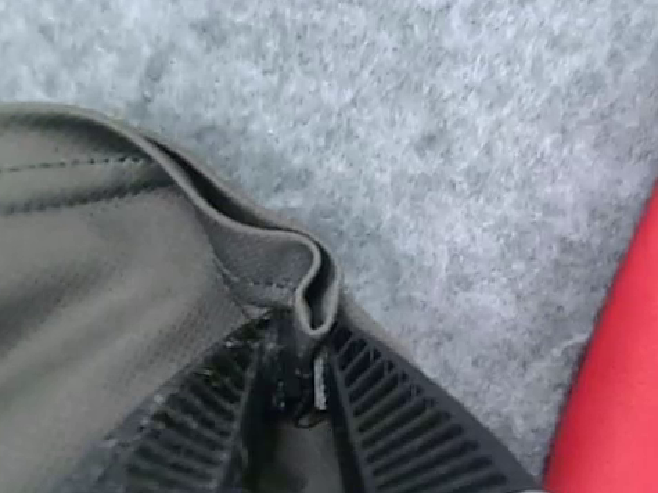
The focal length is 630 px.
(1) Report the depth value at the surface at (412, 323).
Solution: roughly 13.2 cm
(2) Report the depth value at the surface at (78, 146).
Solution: roughly 11.6 cm
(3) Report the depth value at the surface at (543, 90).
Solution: roughly 12.8 cm
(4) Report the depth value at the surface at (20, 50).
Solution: roughly 11.7 cm
